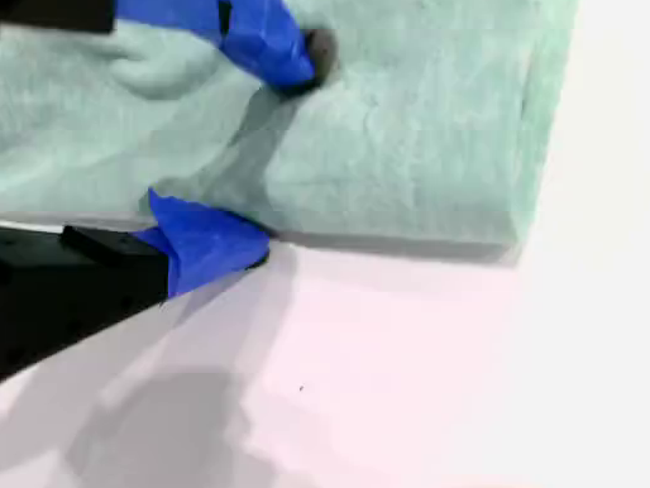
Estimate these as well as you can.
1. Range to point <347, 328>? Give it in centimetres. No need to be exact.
13 cm
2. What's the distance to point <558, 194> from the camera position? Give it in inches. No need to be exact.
5 in
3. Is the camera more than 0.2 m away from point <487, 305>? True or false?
false
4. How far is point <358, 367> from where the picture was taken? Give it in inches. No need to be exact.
5 in
